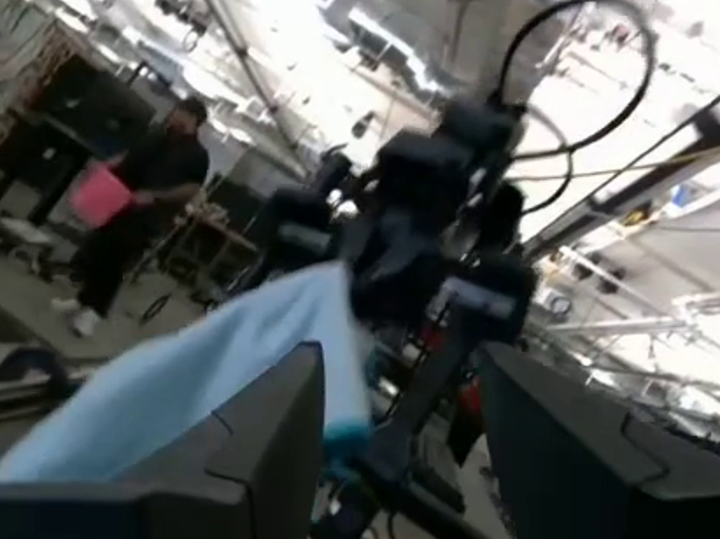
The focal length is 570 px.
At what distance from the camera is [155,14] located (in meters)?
4.623

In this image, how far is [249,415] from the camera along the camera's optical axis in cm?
7.4

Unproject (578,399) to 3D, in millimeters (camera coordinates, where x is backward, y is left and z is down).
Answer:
(-79, -30, 18)

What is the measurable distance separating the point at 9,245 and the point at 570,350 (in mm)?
4437

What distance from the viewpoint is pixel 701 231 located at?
13.039 feet

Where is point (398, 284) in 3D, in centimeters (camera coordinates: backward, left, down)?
(-34.6, -2.3, 0.9)

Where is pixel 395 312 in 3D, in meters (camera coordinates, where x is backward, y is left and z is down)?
(-0.356, -0.022, 0.027)

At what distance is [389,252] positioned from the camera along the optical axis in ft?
1.149

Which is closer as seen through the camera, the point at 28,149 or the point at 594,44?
the point at 594,44

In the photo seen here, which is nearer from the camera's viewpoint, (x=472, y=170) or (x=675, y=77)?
(x=472, y=170)

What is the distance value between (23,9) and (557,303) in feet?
16.953

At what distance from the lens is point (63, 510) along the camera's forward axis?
3.5cm

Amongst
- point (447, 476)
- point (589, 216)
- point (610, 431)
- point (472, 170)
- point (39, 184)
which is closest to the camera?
point (610, 431)

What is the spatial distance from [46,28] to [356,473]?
17.640ft

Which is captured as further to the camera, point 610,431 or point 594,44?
point 594,44

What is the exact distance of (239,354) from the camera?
0.276 m

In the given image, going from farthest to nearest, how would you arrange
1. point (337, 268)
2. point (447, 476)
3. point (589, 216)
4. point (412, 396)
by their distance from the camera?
point (589, 216)
point (447, 476)
point (412, 396)
point (337, 268)

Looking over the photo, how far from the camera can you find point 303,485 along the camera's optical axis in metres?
0.083

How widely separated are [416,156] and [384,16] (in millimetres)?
3725

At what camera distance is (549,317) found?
4841mm

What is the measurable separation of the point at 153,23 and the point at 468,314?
509.1cm

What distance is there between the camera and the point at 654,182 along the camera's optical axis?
3.422 meters

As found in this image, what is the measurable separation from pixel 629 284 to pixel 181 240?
12.724ft
